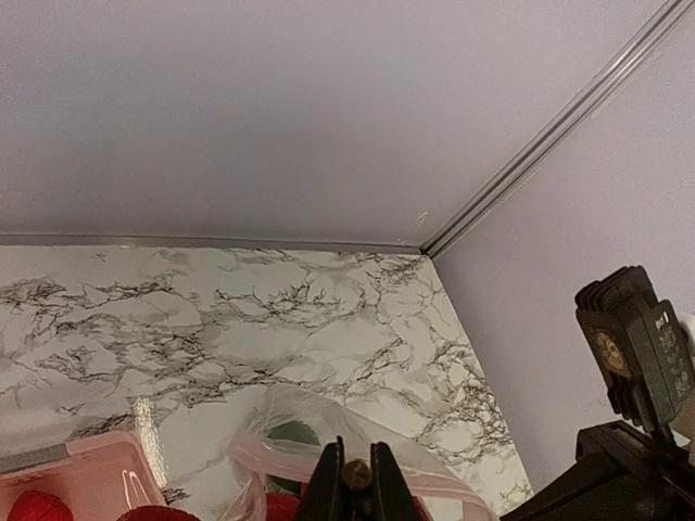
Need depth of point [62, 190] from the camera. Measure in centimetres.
about 34.1 cm
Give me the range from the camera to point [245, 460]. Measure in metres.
about 0.361 m
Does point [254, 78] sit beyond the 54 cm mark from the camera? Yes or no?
no
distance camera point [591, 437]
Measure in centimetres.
about 13.2 cm
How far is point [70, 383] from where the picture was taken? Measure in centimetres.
about 29.9 cm
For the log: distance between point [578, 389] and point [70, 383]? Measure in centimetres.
about 74.7 cm
